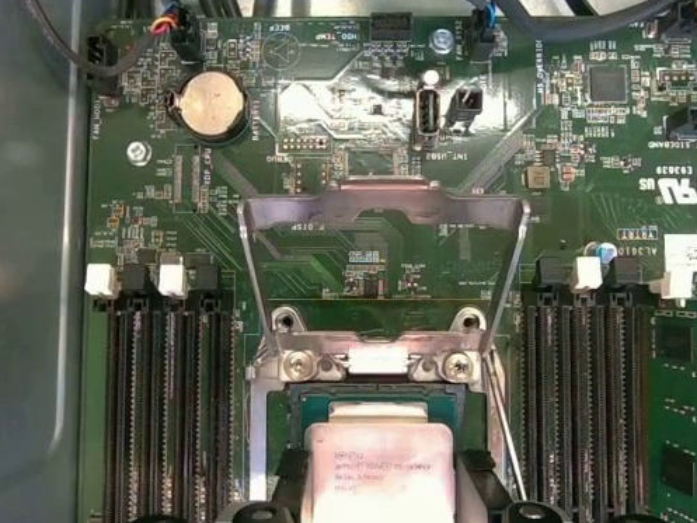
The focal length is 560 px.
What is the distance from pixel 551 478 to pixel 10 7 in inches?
7.66

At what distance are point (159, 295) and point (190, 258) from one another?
0.59 inches

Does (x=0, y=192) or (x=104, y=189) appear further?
(x=104, y=189)

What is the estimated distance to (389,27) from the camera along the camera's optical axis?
0.171m

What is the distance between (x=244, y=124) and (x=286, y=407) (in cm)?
8.7

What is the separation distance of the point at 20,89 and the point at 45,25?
0.058ft

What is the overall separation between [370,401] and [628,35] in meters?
0.139

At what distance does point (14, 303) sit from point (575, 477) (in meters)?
0.162

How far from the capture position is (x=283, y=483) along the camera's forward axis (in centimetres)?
13.4

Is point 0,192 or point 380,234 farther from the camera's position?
point 380,234

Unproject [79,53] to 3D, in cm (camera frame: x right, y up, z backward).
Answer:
(-8.2, 6.3, -16.8)

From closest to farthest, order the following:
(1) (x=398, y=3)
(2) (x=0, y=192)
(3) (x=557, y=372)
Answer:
(2) (x=0, y=192), (3) (x=557, y=372), (1) (x=398, y=3)

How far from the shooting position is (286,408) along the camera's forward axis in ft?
0.540

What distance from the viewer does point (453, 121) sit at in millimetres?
170

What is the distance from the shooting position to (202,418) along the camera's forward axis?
16.7 cm

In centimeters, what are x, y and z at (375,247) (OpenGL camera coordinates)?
(0.8, 0.4, -17.0)

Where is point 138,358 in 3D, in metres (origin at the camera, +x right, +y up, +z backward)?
(-0.063, -0.029, -0.166)

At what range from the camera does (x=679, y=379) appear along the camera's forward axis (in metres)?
0.146

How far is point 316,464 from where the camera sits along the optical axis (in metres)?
0.154

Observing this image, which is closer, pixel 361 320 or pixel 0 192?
pixel 0 192

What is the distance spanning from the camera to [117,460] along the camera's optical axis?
0.541 ft

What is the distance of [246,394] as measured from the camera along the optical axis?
6.56 inches

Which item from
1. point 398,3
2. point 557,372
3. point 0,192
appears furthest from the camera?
point 398,3
